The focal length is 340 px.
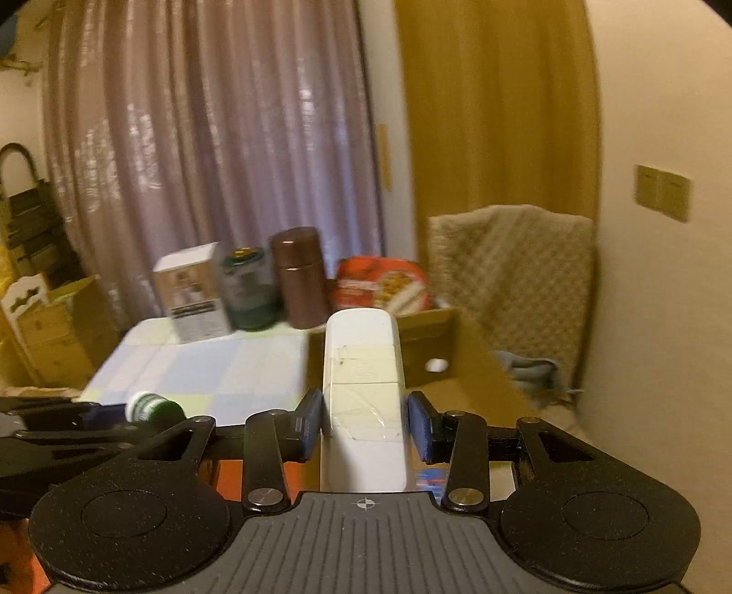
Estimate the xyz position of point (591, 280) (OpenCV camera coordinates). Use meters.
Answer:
(0.628, -0.103, 0.795)

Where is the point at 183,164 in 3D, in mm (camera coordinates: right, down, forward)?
(-840, -713, 1327)

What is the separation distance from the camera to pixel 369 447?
0.405ft

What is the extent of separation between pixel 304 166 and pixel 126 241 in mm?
1052

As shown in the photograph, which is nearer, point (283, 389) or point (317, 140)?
point (283, 389)

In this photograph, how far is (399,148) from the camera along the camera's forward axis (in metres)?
0.760

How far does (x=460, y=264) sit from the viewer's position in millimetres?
713

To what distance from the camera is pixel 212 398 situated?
1.801 feet

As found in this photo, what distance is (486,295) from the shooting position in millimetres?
736

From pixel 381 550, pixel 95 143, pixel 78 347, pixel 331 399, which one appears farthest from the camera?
pixel 95 143

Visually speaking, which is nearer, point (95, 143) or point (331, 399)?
point (331, 399)

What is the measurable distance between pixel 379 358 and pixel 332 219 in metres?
1.460

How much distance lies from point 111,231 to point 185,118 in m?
0.761

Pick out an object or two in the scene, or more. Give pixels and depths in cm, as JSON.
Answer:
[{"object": "box", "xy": [435, 347], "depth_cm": 49.3}, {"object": "jar", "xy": [149, 406], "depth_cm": 16.5}]

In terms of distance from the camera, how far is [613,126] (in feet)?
1.838

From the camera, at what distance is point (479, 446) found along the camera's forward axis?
0.076 meters

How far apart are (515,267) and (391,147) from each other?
0.483 meters

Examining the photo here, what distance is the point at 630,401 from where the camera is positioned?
2.143 ft
